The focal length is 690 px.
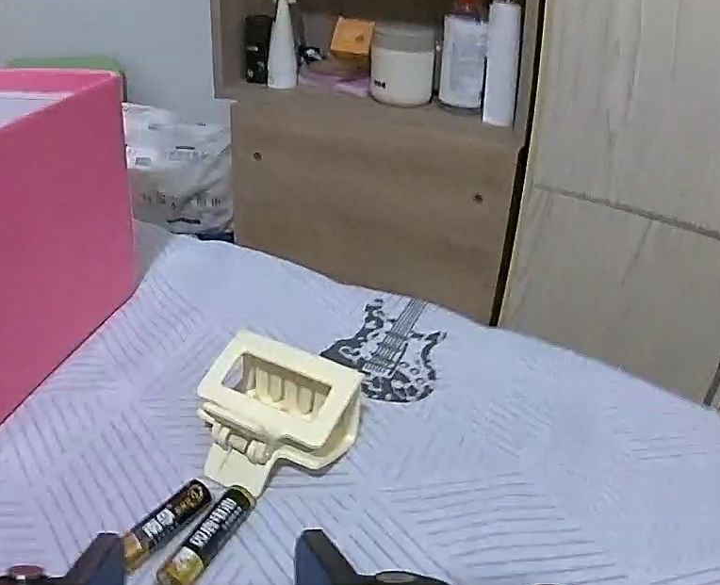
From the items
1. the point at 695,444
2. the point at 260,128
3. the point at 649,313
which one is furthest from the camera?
the point at 260,128

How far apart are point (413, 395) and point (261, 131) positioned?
88.4 centimetres

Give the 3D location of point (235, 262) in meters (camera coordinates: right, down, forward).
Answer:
(-0.067, -0.017, 0.374)

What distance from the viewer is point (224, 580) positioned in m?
0.197

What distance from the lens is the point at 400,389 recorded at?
293 millimetres

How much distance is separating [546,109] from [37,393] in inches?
32.16

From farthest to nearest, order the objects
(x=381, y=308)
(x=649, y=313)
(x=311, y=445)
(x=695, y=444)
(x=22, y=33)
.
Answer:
1. (x=22, y=33)
2. (x=649, y=313)
3. (x=381, y=308)
4. (x=695, y=444)
5. (x=311, y=445)

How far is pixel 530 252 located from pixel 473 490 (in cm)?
81.5

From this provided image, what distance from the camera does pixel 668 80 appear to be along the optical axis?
835mm

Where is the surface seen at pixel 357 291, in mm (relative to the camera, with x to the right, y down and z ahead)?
(-1, -1, 360)

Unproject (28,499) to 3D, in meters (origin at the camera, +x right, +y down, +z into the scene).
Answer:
(-0.113, 0.071, 0.213)

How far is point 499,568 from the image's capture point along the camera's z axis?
214 millimetres

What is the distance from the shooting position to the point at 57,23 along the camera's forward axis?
1479 mm

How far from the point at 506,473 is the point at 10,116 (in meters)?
0.278

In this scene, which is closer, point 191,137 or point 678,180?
point 678,180

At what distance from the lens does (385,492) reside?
9.42 inches

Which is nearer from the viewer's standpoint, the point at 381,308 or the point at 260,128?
the point at 381,308

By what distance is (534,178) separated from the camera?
966 mm

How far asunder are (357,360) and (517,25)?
823 millimetres

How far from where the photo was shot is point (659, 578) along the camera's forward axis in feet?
0.707

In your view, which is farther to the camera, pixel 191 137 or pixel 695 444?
pixel 191 137

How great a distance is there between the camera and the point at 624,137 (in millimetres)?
891

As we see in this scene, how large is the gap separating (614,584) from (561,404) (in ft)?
0.316
